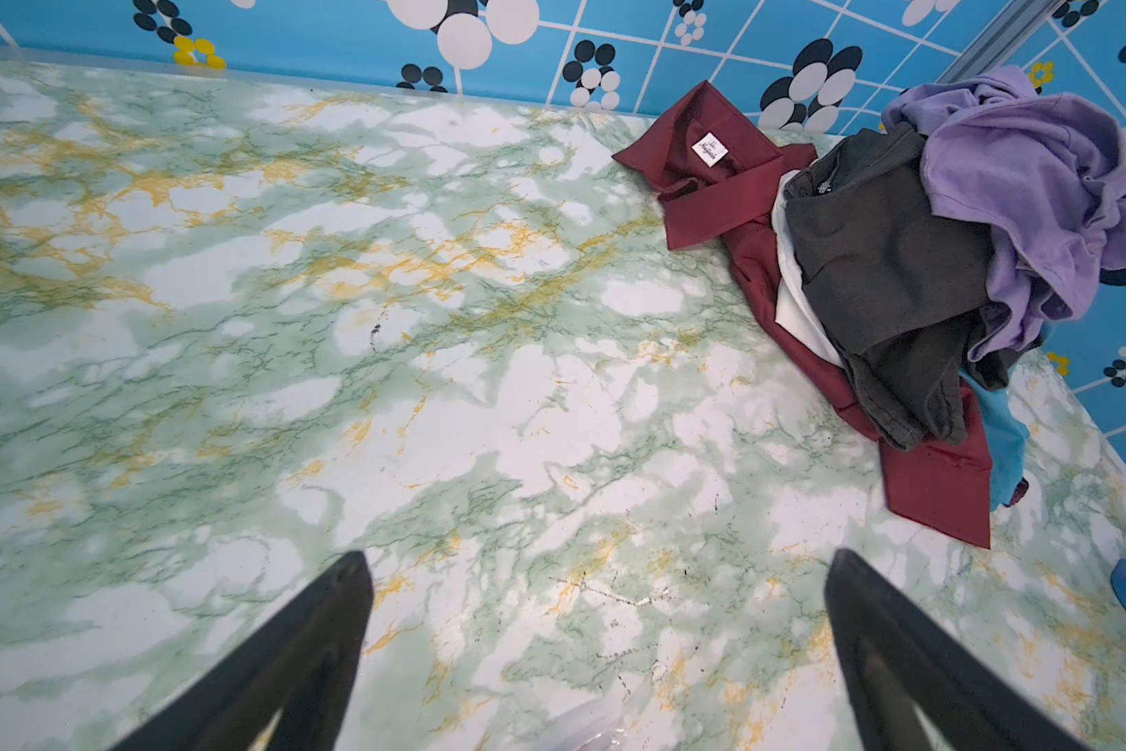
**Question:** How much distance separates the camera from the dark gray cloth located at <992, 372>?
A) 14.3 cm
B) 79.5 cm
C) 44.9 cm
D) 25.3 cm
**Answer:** C

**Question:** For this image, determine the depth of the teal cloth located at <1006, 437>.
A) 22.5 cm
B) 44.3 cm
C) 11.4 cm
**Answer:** B

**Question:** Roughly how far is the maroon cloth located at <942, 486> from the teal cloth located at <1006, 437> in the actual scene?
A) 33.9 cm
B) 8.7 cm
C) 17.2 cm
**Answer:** B

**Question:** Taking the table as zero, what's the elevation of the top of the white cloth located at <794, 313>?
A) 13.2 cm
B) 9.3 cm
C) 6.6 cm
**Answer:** C

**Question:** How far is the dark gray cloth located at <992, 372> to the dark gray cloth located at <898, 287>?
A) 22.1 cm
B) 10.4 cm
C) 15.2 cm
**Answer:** C

